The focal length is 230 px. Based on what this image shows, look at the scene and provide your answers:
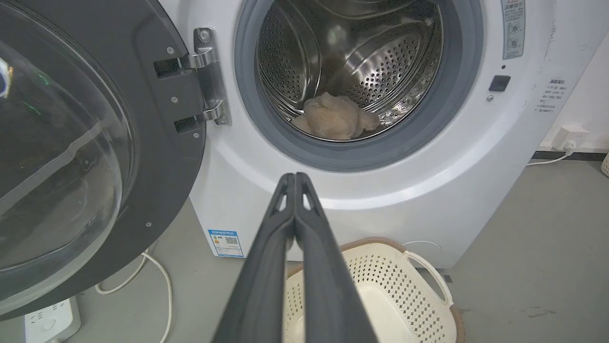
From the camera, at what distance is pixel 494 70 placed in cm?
30.6

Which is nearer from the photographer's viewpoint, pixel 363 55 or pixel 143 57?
pixel 143 57

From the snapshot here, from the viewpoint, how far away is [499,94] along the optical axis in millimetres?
322

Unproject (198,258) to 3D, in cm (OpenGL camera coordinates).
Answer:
(-28.5, -25.7, -63.9)

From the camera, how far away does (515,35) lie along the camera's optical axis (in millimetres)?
277

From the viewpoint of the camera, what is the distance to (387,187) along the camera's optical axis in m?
0.444

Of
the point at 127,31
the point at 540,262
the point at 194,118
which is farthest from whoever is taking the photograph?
the point at 540,262

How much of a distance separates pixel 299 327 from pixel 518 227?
730 millimetres

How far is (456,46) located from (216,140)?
1.267ft

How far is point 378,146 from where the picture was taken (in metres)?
0.426

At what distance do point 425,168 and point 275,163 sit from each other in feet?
0.892

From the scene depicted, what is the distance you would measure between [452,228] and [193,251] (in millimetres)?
657

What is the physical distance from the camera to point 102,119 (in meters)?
0.242

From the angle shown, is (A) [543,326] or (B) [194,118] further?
(A) [543,326]

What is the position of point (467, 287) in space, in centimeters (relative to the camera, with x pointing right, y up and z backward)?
(41.6, -30.3, -55.8)

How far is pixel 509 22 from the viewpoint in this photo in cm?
27.0

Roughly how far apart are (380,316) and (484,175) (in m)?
0.369

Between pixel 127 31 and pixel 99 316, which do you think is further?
pixel 99 316

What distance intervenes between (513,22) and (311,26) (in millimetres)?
475

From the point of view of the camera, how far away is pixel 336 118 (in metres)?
0.560

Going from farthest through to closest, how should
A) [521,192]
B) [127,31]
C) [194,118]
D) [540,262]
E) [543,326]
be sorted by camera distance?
1. [521,192]
2. [540,262]
3. [543,326]
4. [194,118]
5. [127,31]

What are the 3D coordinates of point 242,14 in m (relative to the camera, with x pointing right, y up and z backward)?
(-0.076, 0.197, -0.296)

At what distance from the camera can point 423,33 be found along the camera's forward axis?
61.6cm
